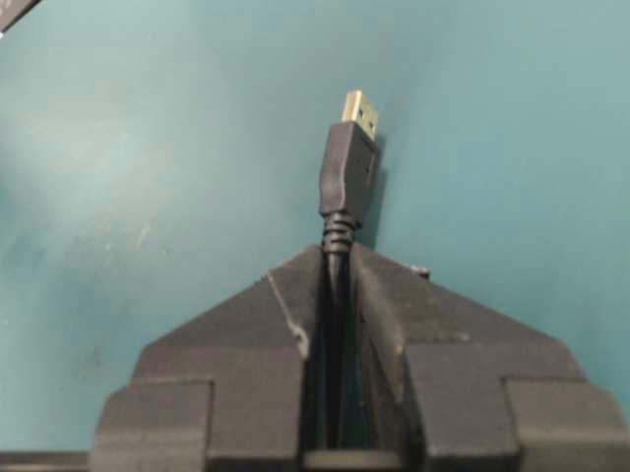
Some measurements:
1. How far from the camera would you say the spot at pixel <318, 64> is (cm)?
17.3
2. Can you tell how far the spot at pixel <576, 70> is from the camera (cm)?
17.2
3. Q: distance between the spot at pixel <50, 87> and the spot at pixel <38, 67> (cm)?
0.8
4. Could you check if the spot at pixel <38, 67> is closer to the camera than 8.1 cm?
No.
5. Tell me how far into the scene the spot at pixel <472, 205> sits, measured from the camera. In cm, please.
15.8
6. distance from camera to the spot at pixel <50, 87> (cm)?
16.8
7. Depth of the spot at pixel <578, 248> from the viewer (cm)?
15.4
